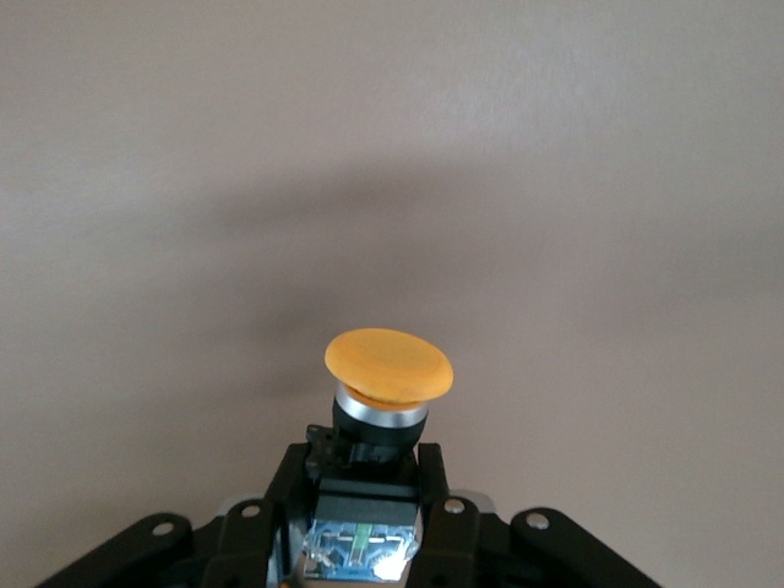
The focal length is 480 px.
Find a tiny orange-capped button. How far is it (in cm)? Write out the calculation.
Pixel: (390, 366)
Opposite edges: (326, 350), (451, 384)
Size in pixels = √((451 - 326)² + (384 - 350)²) = 130 px
True size ≈ 3.9 cm
Depth = focal length · true size / size in pixels = 480 · 3.9 / 130 = 14.4 cm
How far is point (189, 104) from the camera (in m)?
0.30
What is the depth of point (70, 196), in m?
0.33
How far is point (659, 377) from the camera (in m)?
0.33
